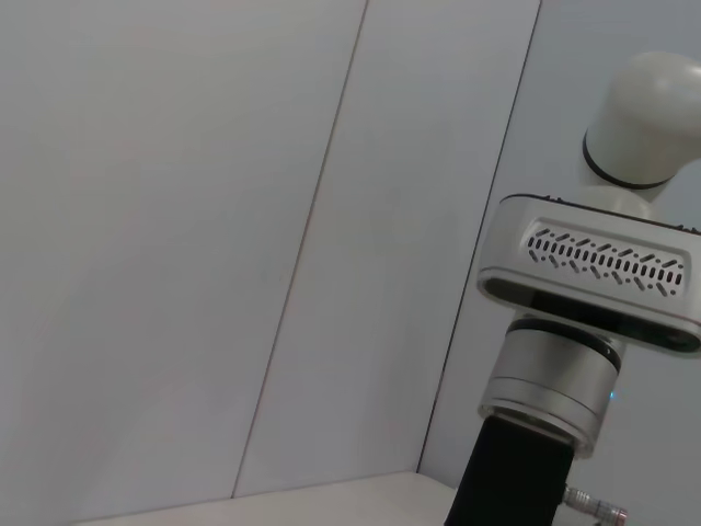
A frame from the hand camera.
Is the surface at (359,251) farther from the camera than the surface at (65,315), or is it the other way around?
The surface at (359,251).
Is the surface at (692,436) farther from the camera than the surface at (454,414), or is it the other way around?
The surface at (454,414).
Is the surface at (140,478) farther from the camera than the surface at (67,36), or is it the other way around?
The surface at (140,478).
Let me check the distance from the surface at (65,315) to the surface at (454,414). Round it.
63cm.
